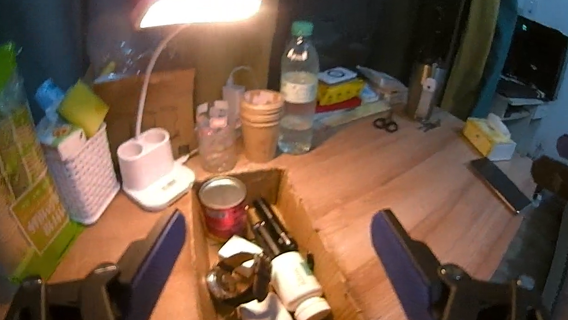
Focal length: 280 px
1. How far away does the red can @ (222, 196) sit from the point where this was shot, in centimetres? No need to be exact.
33 cm.
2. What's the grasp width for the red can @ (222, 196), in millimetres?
50 mm.
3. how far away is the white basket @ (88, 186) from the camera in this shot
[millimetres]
320 mm.
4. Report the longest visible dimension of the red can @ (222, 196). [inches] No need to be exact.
3 in.
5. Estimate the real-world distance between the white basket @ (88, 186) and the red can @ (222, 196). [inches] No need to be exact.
7 in.
